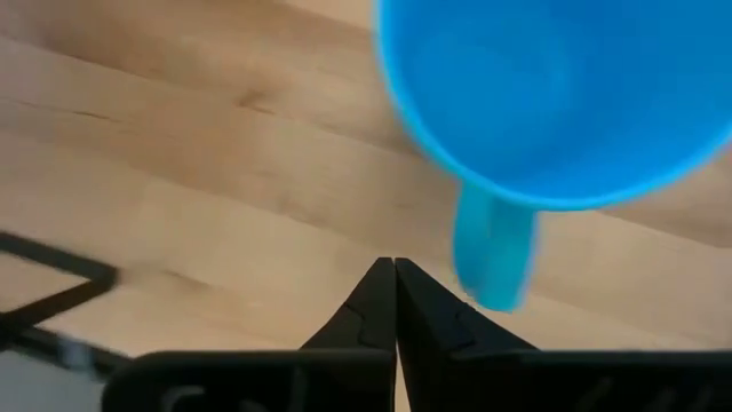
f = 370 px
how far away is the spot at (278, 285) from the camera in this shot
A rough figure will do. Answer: around 0.19 m
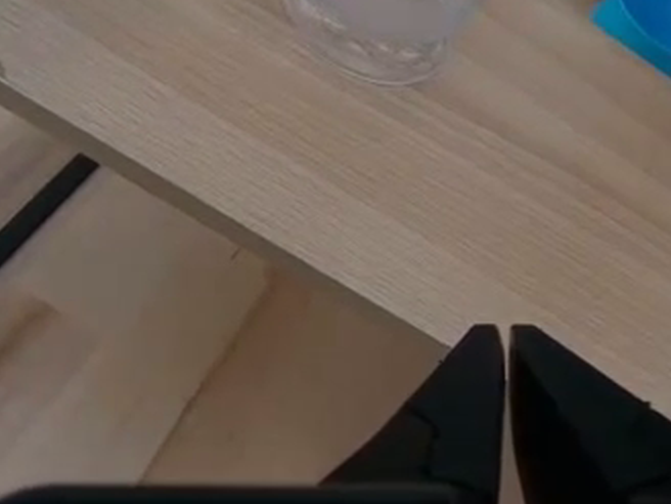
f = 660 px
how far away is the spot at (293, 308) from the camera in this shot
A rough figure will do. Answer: around 0.34 m
